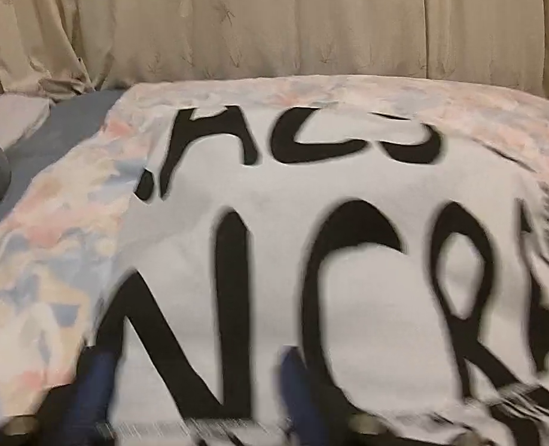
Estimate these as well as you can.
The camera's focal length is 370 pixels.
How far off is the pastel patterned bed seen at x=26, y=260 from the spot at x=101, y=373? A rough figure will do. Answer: Roughly 16 inches
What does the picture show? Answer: A white cloth with large black lettering lies on a pastel-covered bed in front of beige curtains, with gripper fingers at the bottom edge.
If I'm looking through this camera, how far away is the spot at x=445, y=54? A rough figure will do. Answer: Roughly 42 inches
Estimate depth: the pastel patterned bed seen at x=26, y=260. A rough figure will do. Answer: Roughly 16 inches
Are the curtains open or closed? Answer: Closed
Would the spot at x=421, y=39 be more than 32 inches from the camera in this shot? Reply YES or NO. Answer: YES
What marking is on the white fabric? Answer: Large black letters
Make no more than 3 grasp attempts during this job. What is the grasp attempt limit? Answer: 3 attempts
